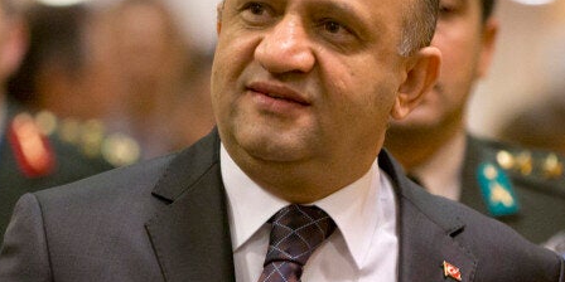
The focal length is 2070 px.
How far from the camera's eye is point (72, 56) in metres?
8.00

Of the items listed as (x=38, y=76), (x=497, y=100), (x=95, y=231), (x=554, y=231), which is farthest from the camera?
(x=497, y=100)

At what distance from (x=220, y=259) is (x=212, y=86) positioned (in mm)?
322

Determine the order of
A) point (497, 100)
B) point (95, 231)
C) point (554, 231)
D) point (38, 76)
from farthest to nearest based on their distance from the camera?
1. point (497, 100)
2. point (38, 76)
3. point (554, 231)
4. point (95, 231)

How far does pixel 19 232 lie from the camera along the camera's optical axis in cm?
337

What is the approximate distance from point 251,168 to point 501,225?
0.68m

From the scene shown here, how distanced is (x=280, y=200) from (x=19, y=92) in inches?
168

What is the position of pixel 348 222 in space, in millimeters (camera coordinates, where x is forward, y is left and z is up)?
(3663, -117, -144)

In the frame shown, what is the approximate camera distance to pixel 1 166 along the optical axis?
18.4ft

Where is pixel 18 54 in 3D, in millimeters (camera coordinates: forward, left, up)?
(6115, 783, 256)

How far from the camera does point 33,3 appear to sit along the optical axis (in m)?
9.23

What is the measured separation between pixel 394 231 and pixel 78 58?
436 centimetres

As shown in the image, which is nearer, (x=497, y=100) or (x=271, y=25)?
(x=271, y=25)

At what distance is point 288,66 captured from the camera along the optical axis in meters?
3.35

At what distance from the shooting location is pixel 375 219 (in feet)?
12.5

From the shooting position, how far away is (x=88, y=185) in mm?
3572

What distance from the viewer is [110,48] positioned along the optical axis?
26.9ft

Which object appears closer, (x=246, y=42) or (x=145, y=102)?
(x=246, y=42)

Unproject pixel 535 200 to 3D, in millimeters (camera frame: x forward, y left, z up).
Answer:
(5299, -646, -153)

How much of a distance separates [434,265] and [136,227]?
585mm

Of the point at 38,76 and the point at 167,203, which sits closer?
the point at 167,203

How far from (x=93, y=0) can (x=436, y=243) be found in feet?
22.8

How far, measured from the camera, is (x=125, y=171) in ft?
11.9
